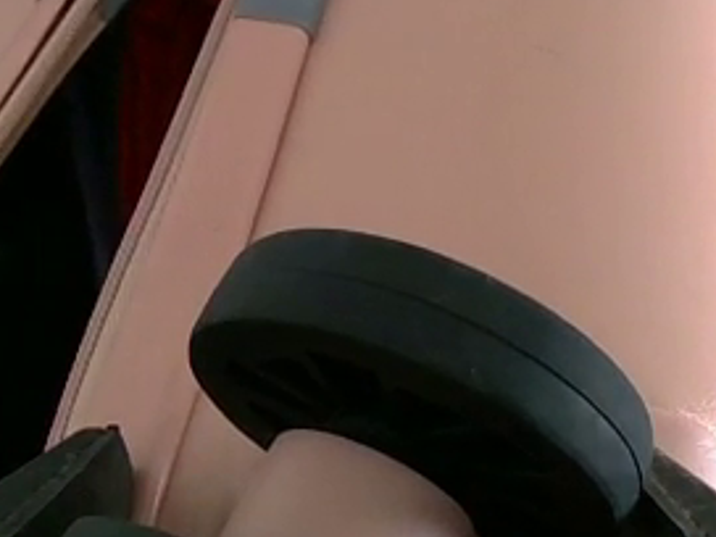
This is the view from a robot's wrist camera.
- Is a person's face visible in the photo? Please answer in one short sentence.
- No, a person's face is not visible.
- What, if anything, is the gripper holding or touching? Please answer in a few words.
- Possibly the black wheel-like part; contact is unclear
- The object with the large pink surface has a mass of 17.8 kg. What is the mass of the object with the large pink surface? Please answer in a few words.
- 17.8 kg
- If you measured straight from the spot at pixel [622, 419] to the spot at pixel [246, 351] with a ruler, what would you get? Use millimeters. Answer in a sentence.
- Going straight from the spot at pixel [622, 419] to the spot at pixel [246, 351] covers 40 millimeters.
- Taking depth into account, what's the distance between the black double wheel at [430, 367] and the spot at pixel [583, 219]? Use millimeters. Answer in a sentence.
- The estimated distance from the spot at pixel [583, 219] to the black double wheel at [430, 367] is 93 millimeters.
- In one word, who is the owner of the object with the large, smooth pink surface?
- Unknown
